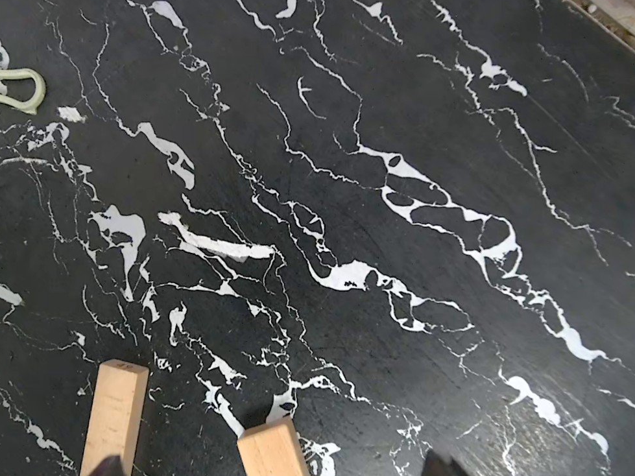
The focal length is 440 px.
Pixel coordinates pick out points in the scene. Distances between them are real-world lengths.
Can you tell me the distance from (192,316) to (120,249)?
2.39 inches

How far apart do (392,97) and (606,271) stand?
0.135 m

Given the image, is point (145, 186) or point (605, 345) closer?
point (605, 345)

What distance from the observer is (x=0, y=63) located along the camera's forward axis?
0.277 meters

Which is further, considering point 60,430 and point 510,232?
point 60,430

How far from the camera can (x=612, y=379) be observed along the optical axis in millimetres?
227

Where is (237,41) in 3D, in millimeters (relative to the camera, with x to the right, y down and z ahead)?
(-49, -111, 258)

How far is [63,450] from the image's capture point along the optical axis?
0.258m

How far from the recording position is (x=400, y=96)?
0.805 ft

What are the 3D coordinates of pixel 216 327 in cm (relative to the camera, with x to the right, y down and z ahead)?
(-5.9, 4.9, 25.1)

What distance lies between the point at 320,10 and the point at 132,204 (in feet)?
0.513

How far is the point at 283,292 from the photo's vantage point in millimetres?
247

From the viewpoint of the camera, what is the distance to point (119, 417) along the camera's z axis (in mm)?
239

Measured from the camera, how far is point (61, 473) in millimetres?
257

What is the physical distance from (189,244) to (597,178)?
0.221 metres

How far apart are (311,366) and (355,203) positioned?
3.43 inches

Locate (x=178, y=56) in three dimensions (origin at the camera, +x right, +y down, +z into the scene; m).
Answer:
(-0.087, -0.105, 0.262)

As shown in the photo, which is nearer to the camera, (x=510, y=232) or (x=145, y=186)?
(x=510, y=232)

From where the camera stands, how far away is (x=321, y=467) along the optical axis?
240 mm

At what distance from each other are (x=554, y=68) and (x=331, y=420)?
210 millimetres

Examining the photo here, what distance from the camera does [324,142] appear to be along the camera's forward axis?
24.9 centimetres
